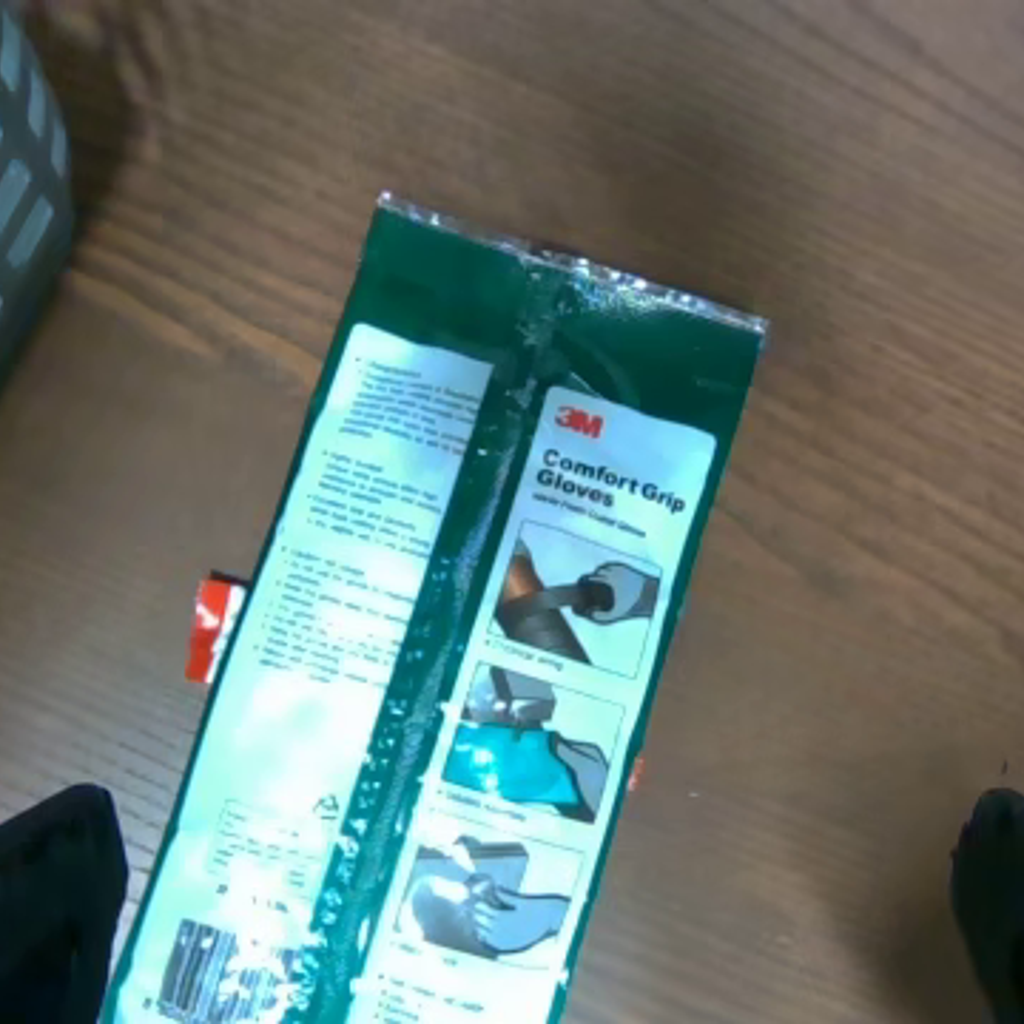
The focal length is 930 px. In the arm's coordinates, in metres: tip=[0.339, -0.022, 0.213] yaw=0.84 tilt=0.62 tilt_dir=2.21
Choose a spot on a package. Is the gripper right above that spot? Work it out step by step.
Package: at (376, 871)
Spot straight below the gripper: (436, 716)
Error right in the image ~ -0.017 m
Error up in the image ~ -0.047 m
Image right, in the arm's axes = (cos(yaw), sin(yaw)) = (cos(0.84), sin(0.84)) = (0.667, 0.745)
Image up, in the arm's axes = (-sin(yaw), cos(yaw)) = (-0.745, 0.667)
Move = error right * image right + error up * image up = -0.017 * (0.667, 0.745) + (-0.047) * (-0.745, 0.667) = (0.024, -0.044) m
New position = tip + move = (0.339, -0.022) + (0.024, -0.044) = (0.363, -0.066) m
Length of the move = sqrt(0.024**2 + (-0.044)**2) = 0.050 m
Lined up (within 0.02 m)? 0.050 >= 0.02, so no
